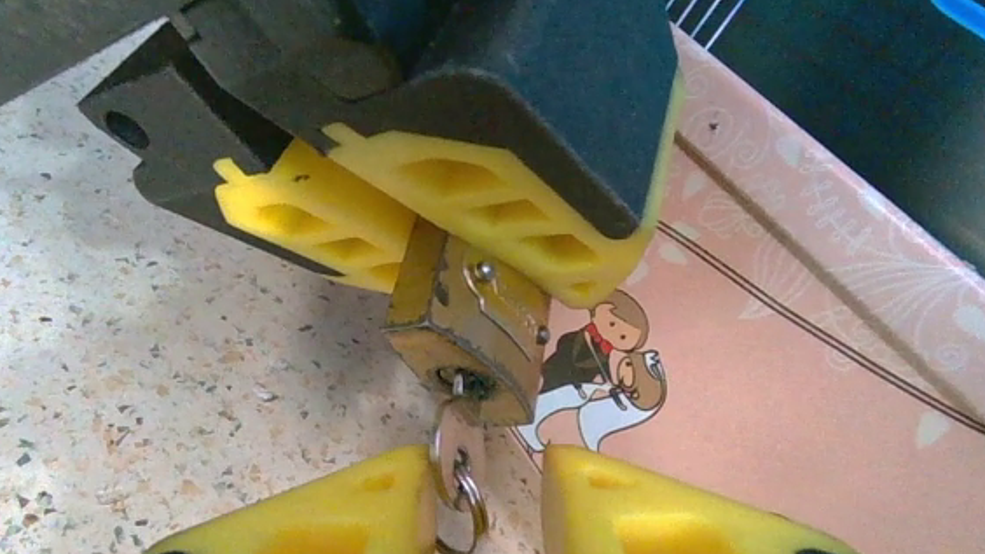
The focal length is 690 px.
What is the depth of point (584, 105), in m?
0.072
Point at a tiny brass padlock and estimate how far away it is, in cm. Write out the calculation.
Position in the image: (467, 315)
Edge pixels: (437, 387), (505, 265)
Size in pixels = sqrt((505 - 437)**2 + (387 - 265)**2) = 140 px
Physical size ~ 2.0 cm
Depth = focal length * physical size / size in pixels = 690 * 2.0 / 140 = 9.9 cm
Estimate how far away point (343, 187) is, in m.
0.089
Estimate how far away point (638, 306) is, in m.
0.137
